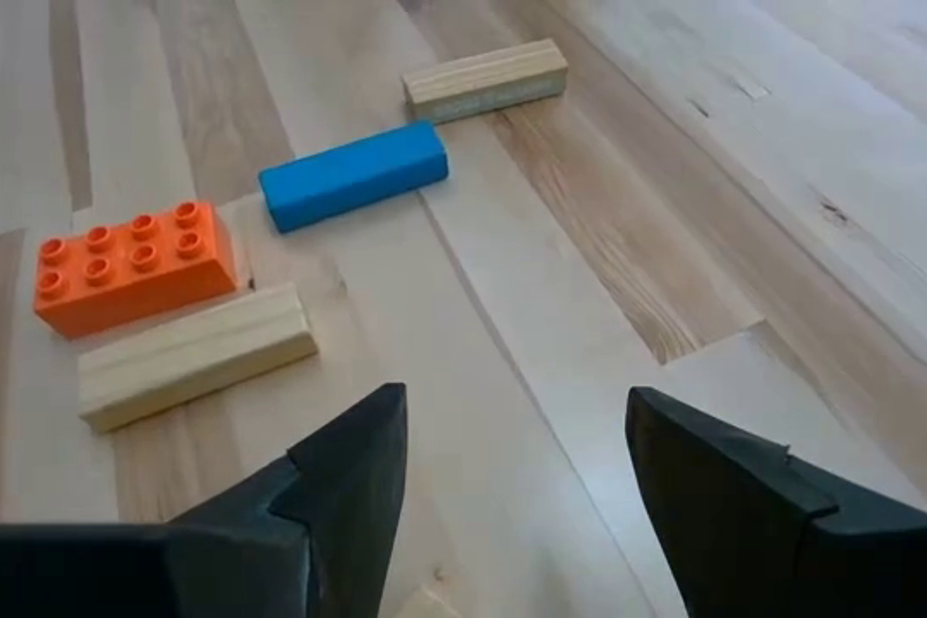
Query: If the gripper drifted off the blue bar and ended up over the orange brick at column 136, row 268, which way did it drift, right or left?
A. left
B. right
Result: A. left
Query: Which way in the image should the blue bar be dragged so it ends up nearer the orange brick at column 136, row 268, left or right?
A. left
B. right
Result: A. left
